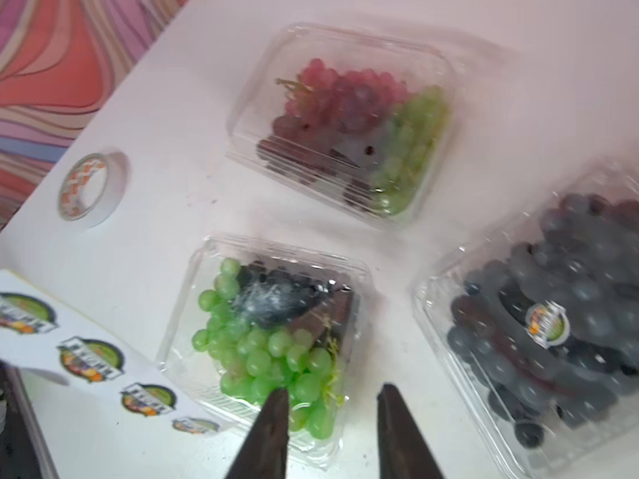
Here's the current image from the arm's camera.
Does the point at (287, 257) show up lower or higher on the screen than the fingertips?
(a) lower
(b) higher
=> (b) higher
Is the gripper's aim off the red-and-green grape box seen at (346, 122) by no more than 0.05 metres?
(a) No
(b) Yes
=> (b) Yes
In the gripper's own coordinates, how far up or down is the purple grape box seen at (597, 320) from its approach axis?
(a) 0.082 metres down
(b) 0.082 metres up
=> (a) 0.082 metres down
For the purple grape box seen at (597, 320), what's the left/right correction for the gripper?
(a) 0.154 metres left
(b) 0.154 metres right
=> (b) 0.154 metres right
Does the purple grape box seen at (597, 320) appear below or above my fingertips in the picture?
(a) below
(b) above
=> (b) above
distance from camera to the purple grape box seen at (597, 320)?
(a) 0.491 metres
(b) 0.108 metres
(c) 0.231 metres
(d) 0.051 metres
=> (c) 0.231 metres
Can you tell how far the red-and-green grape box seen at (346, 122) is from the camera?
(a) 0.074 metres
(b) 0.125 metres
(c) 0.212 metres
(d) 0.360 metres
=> (d) 0.360 metres
